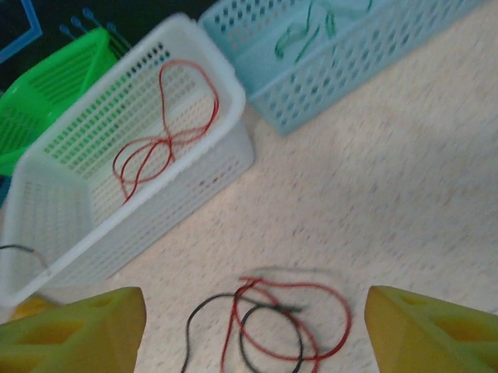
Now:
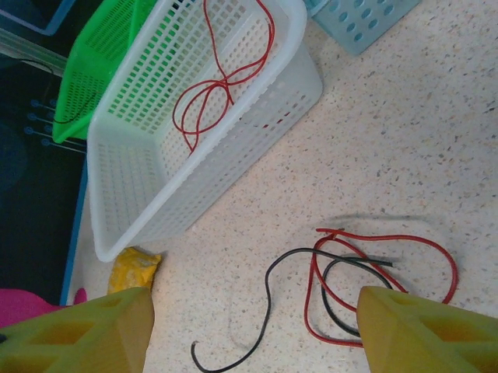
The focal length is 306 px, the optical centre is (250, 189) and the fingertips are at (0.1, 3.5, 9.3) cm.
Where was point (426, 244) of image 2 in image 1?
[328, 293]
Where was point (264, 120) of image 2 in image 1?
[201, 177]
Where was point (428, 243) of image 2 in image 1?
[329, 292]
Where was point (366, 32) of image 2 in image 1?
[290, 119]
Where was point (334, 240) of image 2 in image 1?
[254, 289]
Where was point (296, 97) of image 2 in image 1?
[231, 162]
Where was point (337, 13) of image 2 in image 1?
[269, 102]
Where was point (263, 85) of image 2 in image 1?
[206, 147]
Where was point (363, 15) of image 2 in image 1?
[289, 107]
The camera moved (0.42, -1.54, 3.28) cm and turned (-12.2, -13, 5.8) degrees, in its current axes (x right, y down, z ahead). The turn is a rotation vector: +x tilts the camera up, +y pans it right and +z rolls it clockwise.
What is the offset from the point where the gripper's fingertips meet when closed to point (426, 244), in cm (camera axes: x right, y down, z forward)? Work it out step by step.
Match in image 1: (328, 293)
Lens distortion: small
Corrected for the turn = (328, 293) rotated by (12.2, 13, -5.8) degrees = (410, 218)
Disparity in y = 218 - 244 = -26 px
Pixels from centre = 218 - 189 = 29 px
Depth = (focal length * move down - pixels from centre * move ahead) / disparity = (306 * (-1.54) - 29 * 3.28) / (-26) = (-471.24 - 95.12) / (-26) = -566.36 / (-26) = 21.8 cm
Right of the camera ~ 12.7 cm
Down from the camera ~ 4.0 cm
From the fingertips = (right, down, depth) - fingertips = (12.7, 4.0, 21.8) - (0.1, 3.5, 9.3) = (12.6, 0.5, 12.5) cm
Between the fingers? no
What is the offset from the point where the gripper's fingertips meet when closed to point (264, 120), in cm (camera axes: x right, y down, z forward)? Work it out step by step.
Match in image 1: (201, 177)
Lens distortion: small
Corrected for the turn = (201, 177) rotated by (12.2, 13, -5.8) degrees = (266, 112)
Disparity in y = 112 - 120 = -8 px, too small to triangulate
Estimated depth ~ 28.1 cm
Right of the camera = (x - centre x) * depth / focal length = (264 - 250) * 28.1 / 306 = 1.3 cm
Down from the camera = (y - centre y) * depth / focal length = (120 - 189) * 28.1 / 306 = -6.3 cm
From the fingertips = (right, down, depth) - fingertips = (1.3, -6.3, 28.1) - (0.1, 3.5, 9.3) = (1.2, -9.8, 18.8) cm
Between the fingers? no
